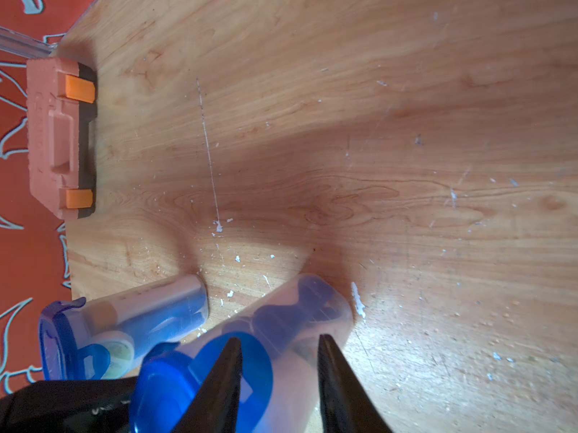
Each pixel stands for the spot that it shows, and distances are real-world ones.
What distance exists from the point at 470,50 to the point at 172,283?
34.1 centimetres

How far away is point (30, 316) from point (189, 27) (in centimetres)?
73.9

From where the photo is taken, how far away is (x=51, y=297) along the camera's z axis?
608 millimetres

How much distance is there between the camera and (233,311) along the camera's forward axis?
11.51 inches

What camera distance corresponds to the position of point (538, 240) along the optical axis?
14.9 cm

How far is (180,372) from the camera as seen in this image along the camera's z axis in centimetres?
10.7

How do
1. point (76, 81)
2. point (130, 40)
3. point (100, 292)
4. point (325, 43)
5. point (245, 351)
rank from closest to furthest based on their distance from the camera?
point (245, 351), point (325, 43), point (130, 40), point (76, 81), point (100, 292)

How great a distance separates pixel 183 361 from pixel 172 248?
0.878 feet

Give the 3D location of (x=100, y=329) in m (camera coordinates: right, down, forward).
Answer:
(-0.168, 0.094, 0.212)

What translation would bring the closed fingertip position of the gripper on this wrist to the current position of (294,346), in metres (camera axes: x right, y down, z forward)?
(0.005, 0.022, 0.046)

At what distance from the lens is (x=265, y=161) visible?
24.8cm

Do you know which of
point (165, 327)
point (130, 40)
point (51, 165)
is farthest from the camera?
point (51, 165)

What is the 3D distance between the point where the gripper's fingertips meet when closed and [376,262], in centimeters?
12.7

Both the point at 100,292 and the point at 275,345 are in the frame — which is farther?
the point at 100,292

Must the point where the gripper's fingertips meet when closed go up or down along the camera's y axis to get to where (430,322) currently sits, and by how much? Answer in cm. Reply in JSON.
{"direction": "down", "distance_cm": 2.3}

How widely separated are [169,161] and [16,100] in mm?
537

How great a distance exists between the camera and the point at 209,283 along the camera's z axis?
31.1cm

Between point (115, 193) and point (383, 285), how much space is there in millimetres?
465

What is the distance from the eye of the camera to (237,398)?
8.8 centimetres

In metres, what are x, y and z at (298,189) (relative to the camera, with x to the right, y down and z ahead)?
(0.008, -0.025, 0.230)

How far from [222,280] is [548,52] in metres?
0.320

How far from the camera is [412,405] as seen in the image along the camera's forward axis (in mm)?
195

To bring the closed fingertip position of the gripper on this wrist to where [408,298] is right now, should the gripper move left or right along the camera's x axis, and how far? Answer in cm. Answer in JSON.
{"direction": "right", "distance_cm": 9.3}

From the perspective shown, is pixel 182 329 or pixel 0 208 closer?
pixel 182 329

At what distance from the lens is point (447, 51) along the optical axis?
0.162m

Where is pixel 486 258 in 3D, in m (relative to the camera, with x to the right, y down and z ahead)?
(0.128, 0.025, 0.162)

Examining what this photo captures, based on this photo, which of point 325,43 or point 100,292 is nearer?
point 325,43
